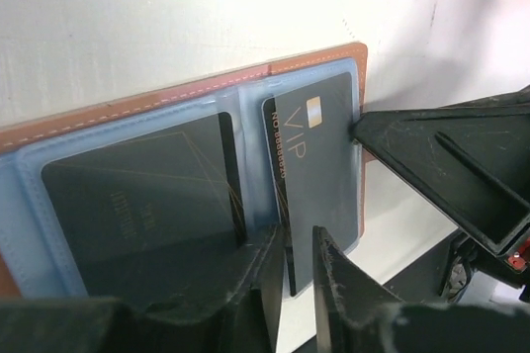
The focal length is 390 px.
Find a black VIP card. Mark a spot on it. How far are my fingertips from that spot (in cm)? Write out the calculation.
Where the fingertips would meet: at (295, 229), depth: about 15.0 cm
Black VIP card: at (148, 206), depth: about 11.5 cm
Ahead = object depth - fingertip depth = 11.5 - 15.0 = -3.5 cm
Right of the fingertips: about -4.3 cm
Down from the fingertips: about -1.1 cm
Total distance = sqrt(ahead^2 + right^2 + down^2) = sqrt((-3.5)^2 + (-4.3)^2 + (-1.1)^2) = 5.7 cm
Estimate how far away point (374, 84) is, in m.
0.190
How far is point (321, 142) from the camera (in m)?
0.166
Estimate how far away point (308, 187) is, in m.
0.168
